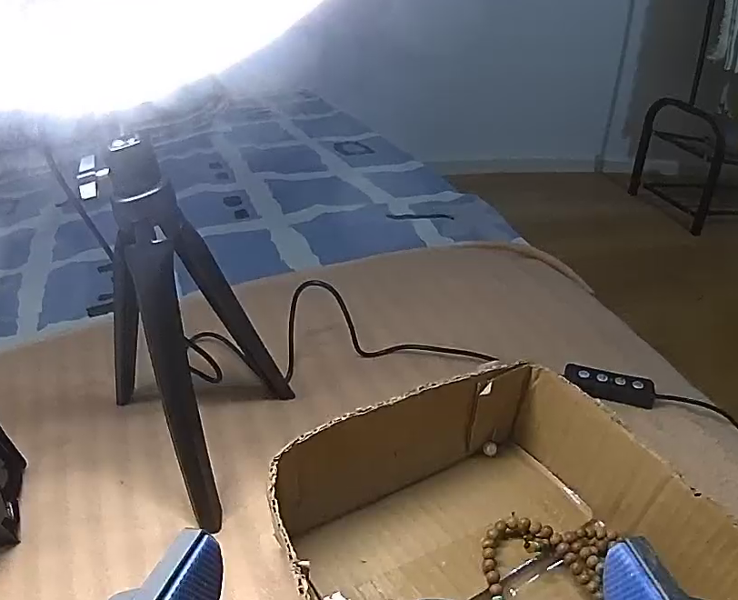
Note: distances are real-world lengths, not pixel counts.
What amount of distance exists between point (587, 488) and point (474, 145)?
1633 mm

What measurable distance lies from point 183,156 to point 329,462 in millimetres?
763

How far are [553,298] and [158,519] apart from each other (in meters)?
0.38

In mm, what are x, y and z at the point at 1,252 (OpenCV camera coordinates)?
(-458, -78, 591)

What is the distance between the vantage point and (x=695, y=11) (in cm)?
170.8

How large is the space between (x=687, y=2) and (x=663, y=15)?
0.15m

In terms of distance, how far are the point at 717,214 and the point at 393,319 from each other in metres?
1.79

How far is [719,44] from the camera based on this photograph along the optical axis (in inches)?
54.05

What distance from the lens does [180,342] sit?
0.27 meters

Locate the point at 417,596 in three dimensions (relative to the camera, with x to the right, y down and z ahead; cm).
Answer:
(2.1, 13.6, 23.2)

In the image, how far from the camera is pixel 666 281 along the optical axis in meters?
1.26

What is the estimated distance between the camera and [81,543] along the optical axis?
0.26 m

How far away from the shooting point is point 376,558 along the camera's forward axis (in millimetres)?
253

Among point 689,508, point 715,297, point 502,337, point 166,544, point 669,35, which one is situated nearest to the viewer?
point 689,508

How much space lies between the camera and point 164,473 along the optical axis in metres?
0.31

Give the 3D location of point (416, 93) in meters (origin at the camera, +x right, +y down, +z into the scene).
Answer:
(0.134, -0.630, 1.615)

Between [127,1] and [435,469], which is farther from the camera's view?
[435,469]

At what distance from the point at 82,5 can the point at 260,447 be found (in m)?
0.26

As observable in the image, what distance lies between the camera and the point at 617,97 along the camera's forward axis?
1.83 metres

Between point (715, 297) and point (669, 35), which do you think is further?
point (669, 35)

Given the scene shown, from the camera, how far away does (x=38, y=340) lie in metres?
0.42

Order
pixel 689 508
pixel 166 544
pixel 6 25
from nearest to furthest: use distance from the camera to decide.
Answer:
1. pixel 6 25
2. pixel 689 508
3. pixel 166 544

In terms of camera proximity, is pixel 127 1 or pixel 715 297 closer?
pixel 127 1
